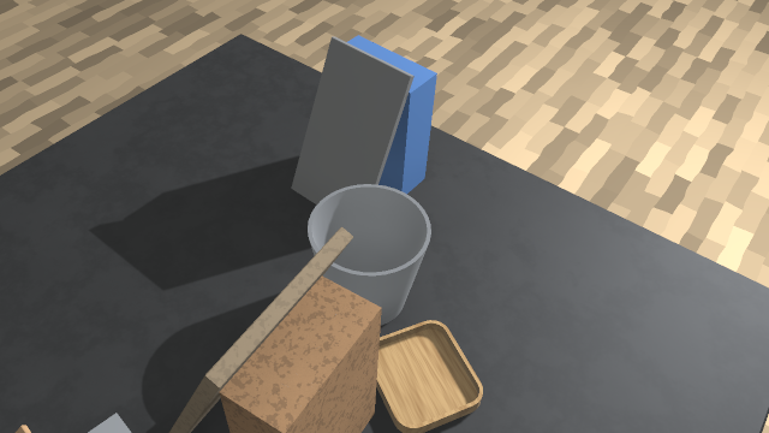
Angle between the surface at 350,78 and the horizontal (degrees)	66 degrees
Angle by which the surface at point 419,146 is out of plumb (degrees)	0 degrees
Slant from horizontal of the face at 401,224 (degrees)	80 degrees
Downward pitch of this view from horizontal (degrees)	47 degrees
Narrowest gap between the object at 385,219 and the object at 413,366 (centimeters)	1.4 centimeters
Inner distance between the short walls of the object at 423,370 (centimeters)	7.1 centimeters
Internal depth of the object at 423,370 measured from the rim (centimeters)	0.8 centimeters
